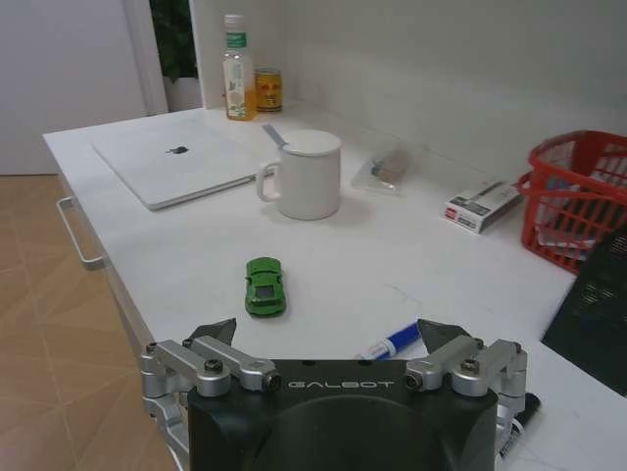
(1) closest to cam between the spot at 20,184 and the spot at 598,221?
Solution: The spot at 598,221.
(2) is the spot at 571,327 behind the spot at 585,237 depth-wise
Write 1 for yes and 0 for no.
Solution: 0
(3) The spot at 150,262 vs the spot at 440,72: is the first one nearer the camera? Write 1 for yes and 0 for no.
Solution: 1
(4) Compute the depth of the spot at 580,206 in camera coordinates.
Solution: Roughly 0.401 meters.
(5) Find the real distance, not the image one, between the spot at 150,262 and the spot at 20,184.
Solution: Roughly 2.303 meters.
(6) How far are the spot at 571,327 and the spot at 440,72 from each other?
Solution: Roughly 0.499 meters.
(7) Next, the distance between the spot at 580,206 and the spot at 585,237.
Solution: Roughly 0.036 meters.
